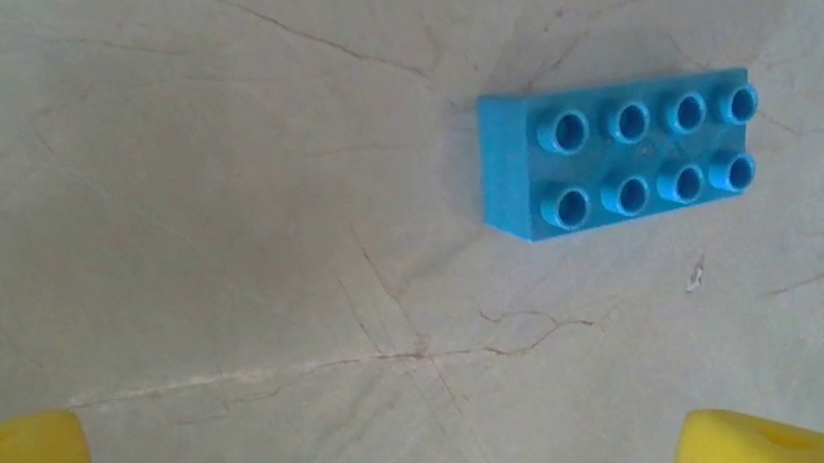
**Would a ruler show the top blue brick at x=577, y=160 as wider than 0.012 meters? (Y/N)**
Y.

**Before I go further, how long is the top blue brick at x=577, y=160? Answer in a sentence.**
The span of the top blue brick at x=577, y=160 along its longest direction is 0.065 meters.

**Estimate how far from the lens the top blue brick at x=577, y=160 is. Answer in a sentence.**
From where the picture was taken, the top blue brick at x=577, y=160 is about 0.129 meters away.

